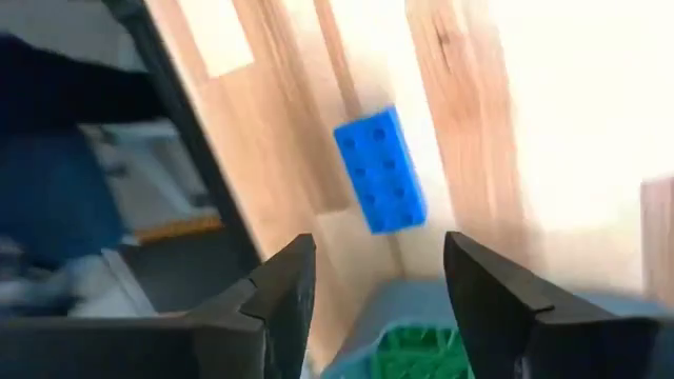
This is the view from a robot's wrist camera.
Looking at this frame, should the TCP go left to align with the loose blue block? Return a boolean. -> false
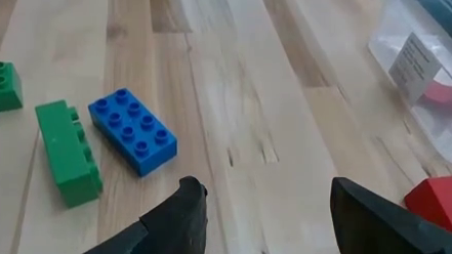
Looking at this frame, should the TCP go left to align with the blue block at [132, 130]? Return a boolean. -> true
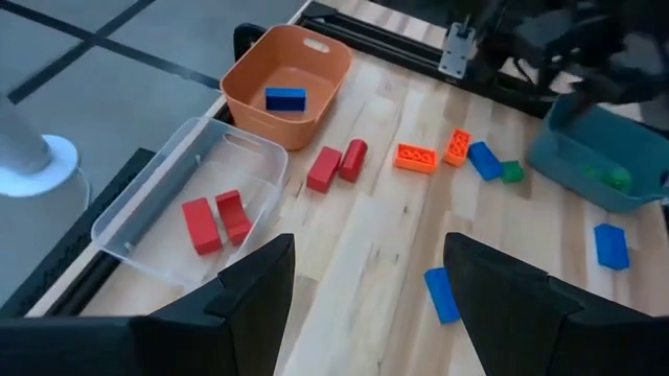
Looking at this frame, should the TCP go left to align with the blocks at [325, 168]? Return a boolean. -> true
